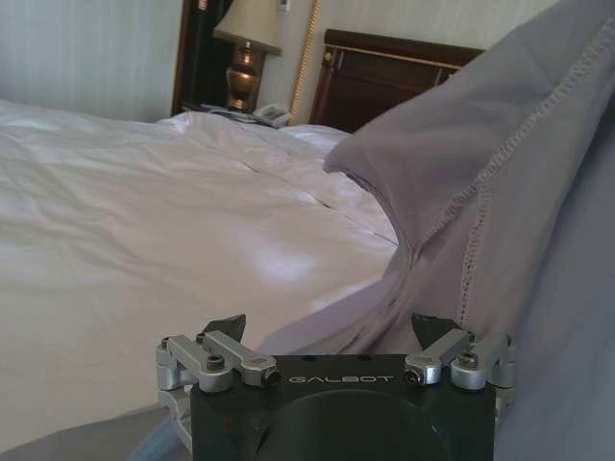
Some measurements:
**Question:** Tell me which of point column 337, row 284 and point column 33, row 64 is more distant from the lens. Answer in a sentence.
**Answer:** Of point column 337, row 284 and point column 33, row 64, the one sitting further away is point column 33, row 64.

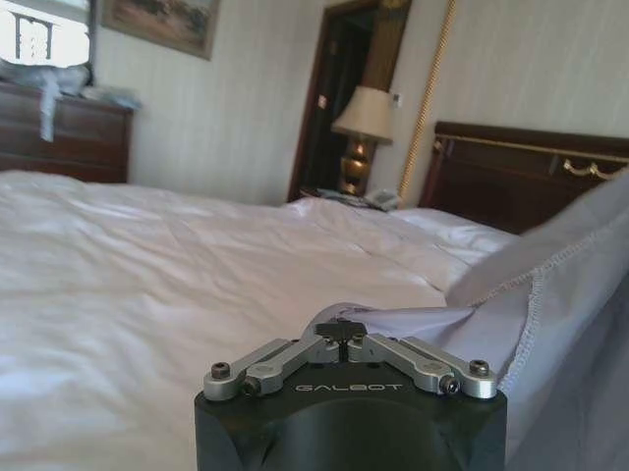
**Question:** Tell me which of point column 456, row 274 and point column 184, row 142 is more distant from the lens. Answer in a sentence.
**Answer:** Of point column 456, row 274 and point column 184, row 142, the one sitting further away is point column 184, row 142.

